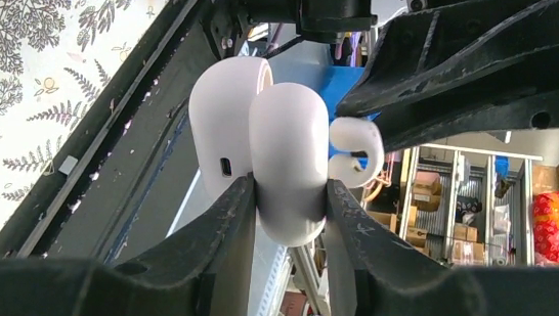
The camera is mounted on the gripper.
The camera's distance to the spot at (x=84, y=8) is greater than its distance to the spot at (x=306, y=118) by seven inches.
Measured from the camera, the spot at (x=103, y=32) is thirteen inches away.
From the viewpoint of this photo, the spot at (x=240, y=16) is twenty inches away.
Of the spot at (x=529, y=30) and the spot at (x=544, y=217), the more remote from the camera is the spot at (x=544, y=217).
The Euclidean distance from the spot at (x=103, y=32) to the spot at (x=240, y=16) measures eight inches.
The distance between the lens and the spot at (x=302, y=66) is thirty inches.
